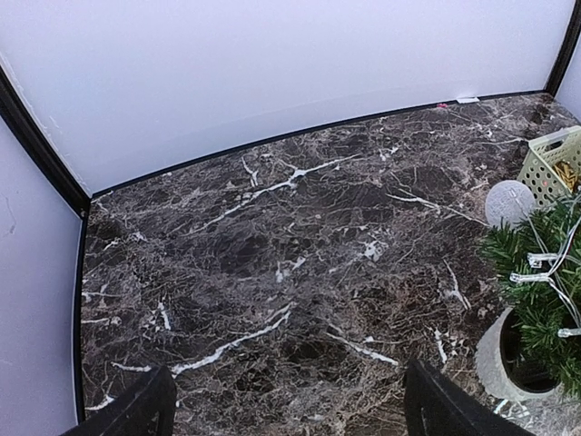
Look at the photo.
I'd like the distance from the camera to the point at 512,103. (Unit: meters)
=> Somewhere near 0.54m.
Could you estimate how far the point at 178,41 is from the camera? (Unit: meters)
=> Close to 0.37m.
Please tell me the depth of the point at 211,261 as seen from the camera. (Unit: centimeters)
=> Close to 39cm.
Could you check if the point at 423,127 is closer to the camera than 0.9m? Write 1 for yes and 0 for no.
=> 1
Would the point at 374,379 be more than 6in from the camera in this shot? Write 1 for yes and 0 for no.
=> 1
